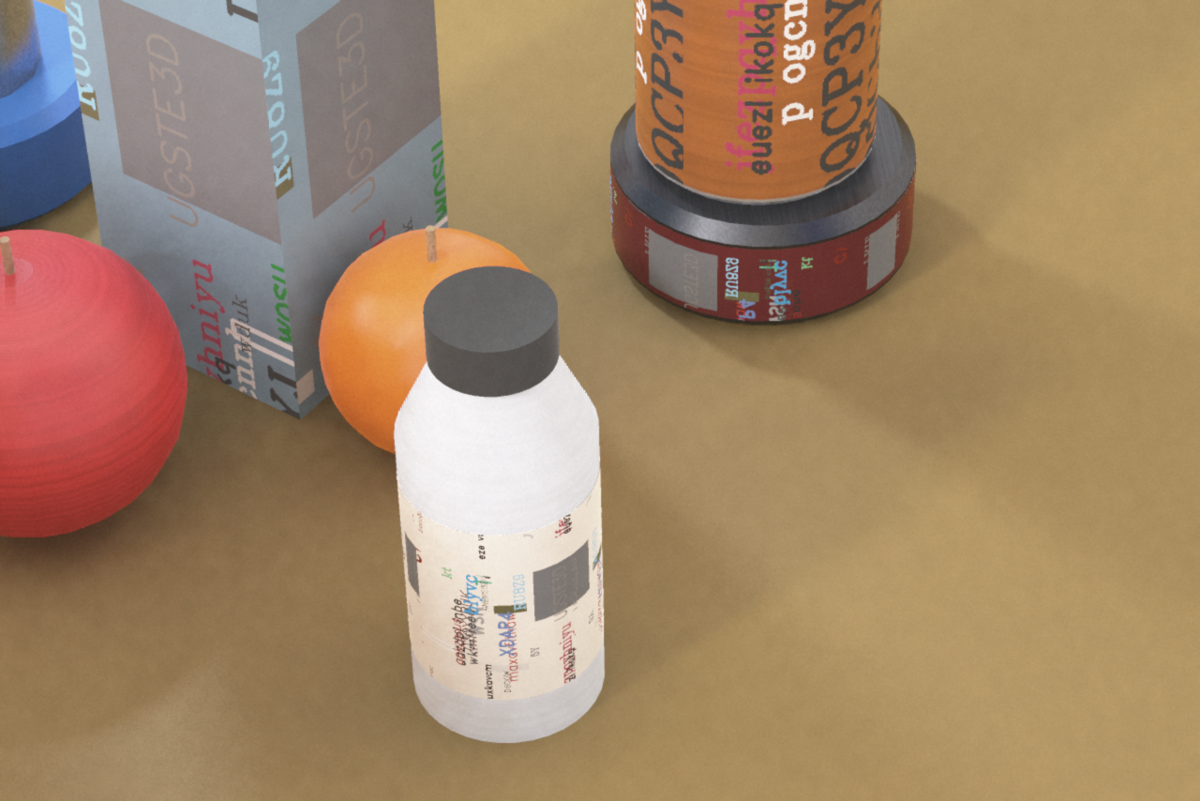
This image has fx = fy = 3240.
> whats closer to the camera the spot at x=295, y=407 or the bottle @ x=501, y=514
bottle @ x=501, y=514
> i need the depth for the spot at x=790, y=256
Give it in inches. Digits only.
34.3
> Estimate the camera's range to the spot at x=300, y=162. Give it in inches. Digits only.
32.3
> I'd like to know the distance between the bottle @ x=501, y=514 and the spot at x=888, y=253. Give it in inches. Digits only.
8.0
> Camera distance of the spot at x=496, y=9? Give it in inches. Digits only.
39.7
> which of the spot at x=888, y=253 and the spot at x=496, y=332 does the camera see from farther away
spot at x=888, y=253
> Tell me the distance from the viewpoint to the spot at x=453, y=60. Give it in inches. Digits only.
39.0
